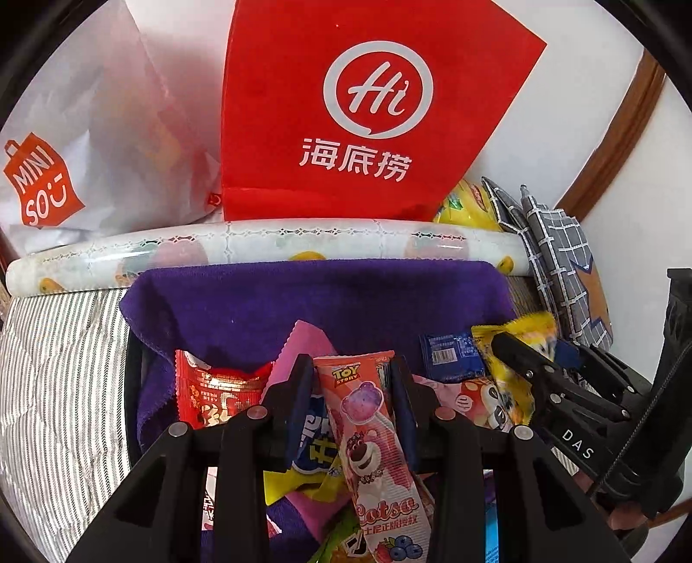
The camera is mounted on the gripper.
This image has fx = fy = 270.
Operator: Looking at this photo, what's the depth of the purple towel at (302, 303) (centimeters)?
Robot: 21 centimeters.
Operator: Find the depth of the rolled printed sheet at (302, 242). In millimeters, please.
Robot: 196 millimeters.
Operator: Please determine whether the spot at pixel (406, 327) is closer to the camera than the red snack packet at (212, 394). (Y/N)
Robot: N.
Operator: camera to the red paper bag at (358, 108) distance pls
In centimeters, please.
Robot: 16 centimeters.
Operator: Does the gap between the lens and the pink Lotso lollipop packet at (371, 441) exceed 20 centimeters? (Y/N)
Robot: N.
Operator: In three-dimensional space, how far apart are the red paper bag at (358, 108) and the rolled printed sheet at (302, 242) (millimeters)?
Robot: 113 millimeters.
